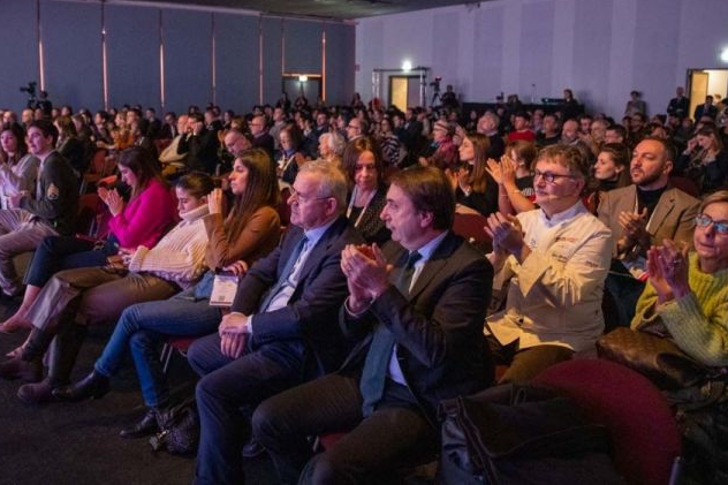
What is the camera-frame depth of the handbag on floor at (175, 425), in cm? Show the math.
Opposite edges: (186, 398), (185, 456)
True size across the view: about 25.8 cm
Size in pixels = sqrt((186 - 185)^2 + (456 - 398)^2) = 58 px
Focal length: about 650 px
Distance = focal length * true size / size in pixels = 650 * 25.8 / 58 = 289.1 cm
